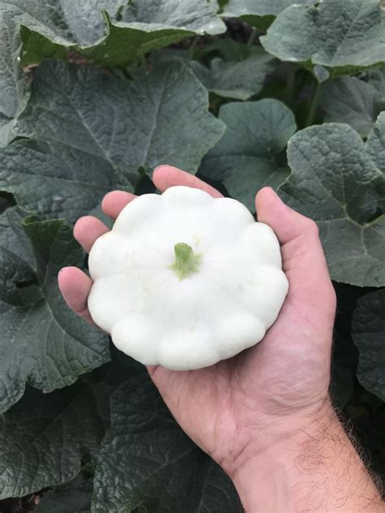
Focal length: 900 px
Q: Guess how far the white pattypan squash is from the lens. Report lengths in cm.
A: approximately 52.5 centimeters
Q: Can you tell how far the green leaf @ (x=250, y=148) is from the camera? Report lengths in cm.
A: approximately 67.9 centimeters
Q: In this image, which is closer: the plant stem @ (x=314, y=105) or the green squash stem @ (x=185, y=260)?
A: the green squash stem
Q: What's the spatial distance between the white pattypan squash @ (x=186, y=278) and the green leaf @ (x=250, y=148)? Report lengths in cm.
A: approximately 18.7 centimeters
